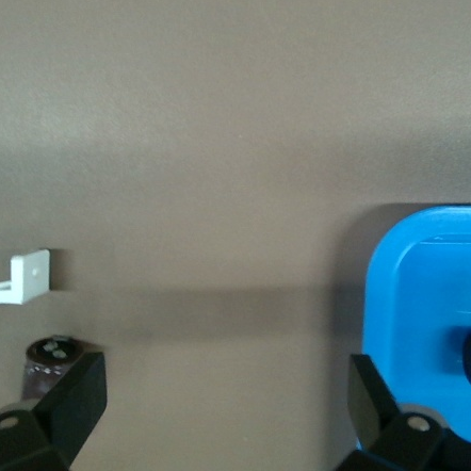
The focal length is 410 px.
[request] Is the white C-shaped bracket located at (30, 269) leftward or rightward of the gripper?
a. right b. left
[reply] b
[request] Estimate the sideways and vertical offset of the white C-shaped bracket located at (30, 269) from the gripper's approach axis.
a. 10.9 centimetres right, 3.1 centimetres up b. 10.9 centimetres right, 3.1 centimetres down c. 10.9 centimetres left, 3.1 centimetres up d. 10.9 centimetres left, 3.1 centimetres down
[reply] c
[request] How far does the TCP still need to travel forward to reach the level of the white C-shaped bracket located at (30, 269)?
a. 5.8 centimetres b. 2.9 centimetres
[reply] a
